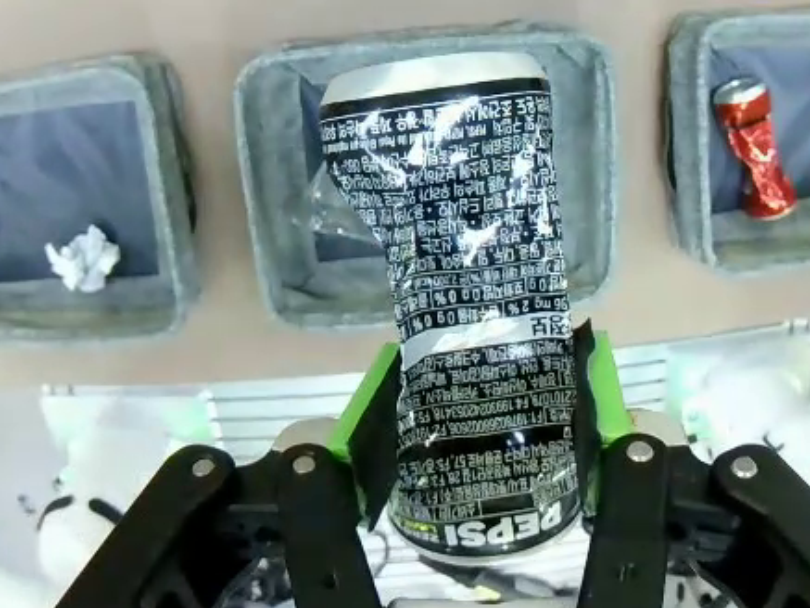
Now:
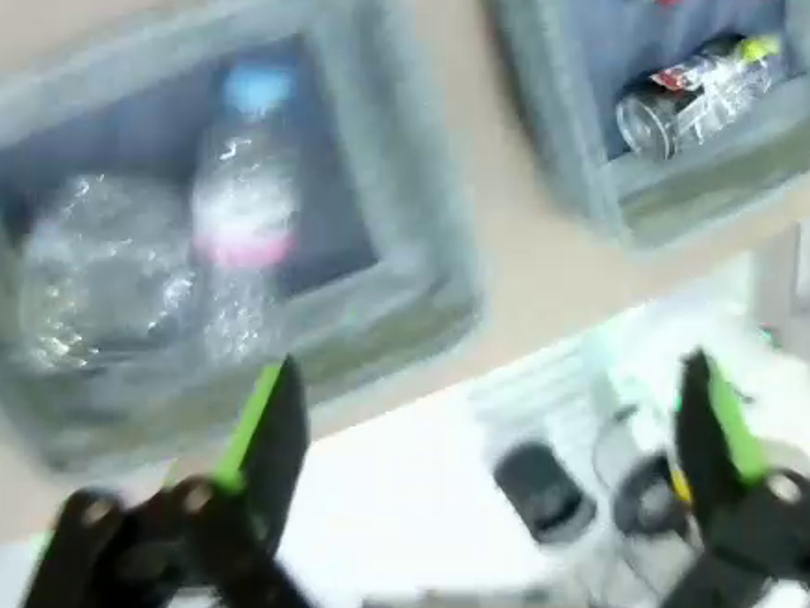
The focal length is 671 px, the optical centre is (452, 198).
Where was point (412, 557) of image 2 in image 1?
hidden
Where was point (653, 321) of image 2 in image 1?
[728, 369]
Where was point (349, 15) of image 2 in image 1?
[573, 66]
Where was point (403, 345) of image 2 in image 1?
hidden
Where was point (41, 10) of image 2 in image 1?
[371, 5]
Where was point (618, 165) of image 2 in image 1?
[721, 218]
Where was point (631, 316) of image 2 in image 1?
[712, 360]
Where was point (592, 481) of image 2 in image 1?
hidden
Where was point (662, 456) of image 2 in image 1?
hidden
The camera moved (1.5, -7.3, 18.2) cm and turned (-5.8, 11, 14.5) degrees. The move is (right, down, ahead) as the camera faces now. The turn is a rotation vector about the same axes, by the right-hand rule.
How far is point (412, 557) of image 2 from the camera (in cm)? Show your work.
Same point in image 1: hidden, so can't triangulate
Estimated depth ≈ 72.6 cm
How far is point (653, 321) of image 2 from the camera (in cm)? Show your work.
Same point in image 1: (728, 369)
Lens distortion: too large to triangulate
Estimated depth ≈ 70.6 cm
